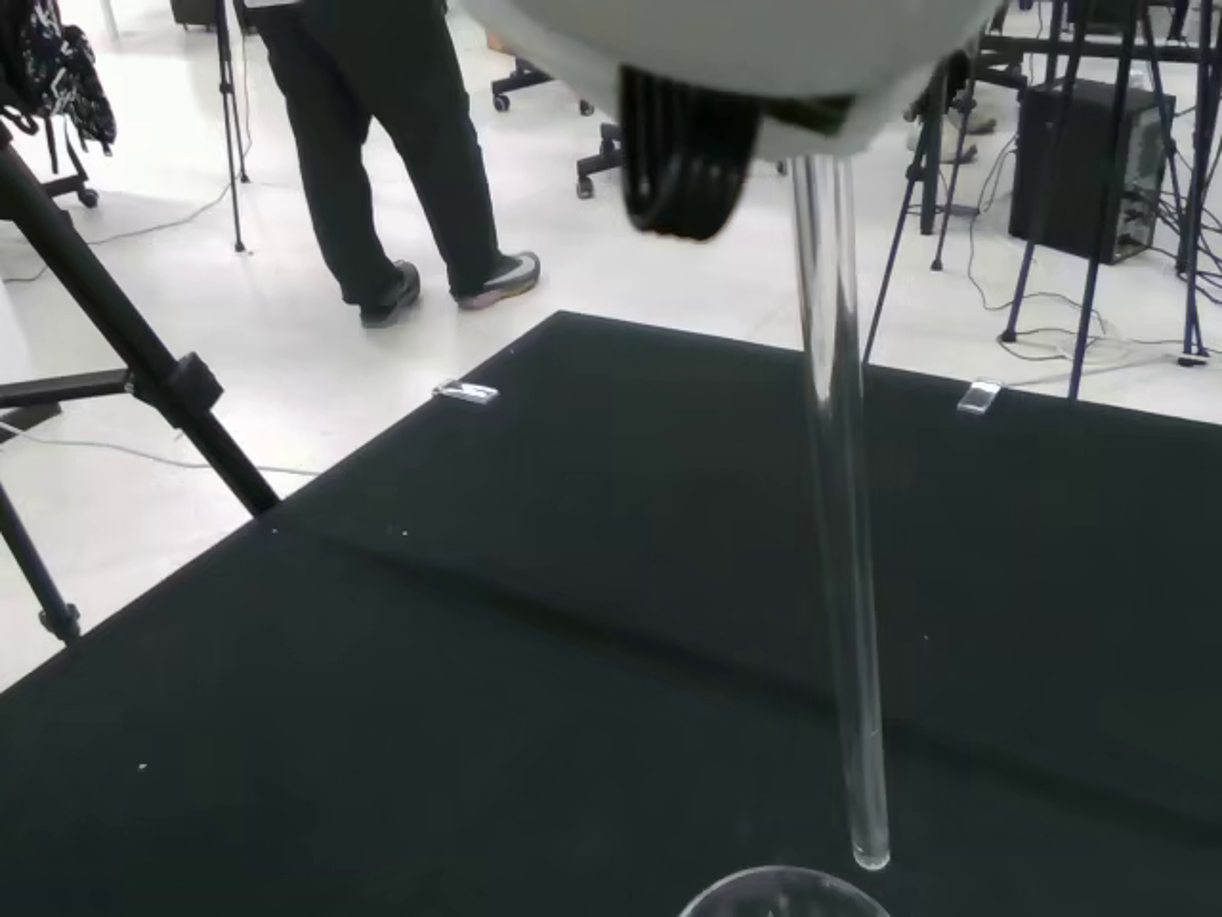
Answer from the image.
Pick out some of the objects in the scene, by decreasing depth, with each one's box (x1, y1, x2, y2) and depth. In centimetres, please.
1. black computer tower: [1010, 80, 1167, 264]; 281.2 cm
2. black tripod: [0, 124, 279, 644]; 69.4 cm

